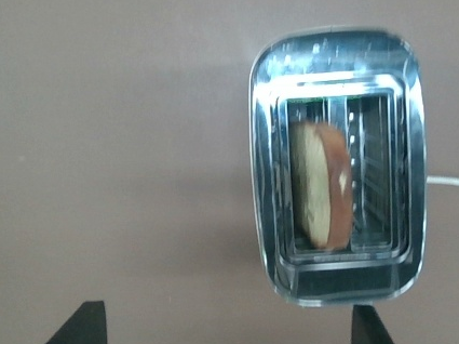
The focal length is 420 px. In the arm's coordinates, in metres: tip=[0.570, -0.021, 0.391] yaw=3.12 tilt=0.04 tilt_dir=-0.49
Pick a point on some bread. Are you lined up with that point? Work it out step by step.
Bread: pixel (321, 166)
Where the gripper would land: (254, 203)
Offset right in the image ≈ 0.055 m
Offset up in the image ≈ 0.038 m
Image right, in the arm's axes = (cos(yaw), sin(yaw)) = (cos(3.12), sin(3.12)) = (-1.000, 0.022)
Image up, in the arm's axes = (-sin(yaw), cos(yaw)) = (-0.022, -1.000)
Move = offset right × image right + offset up × image up = 0.055 × (-1.000, 0.022) + 0.038 × (-0.022, -1.000) = (-0.056, -0.037) m
Target = tip + move = (0.570, -0.021) + (-0.056, -0.037) = (0.514, -0.058) m
Distance to move = √((-0.056)² + (-0.037)²) = 0.067 m
Lined up (within 0.02 m)? 0.067 ≥ 0.02, so no
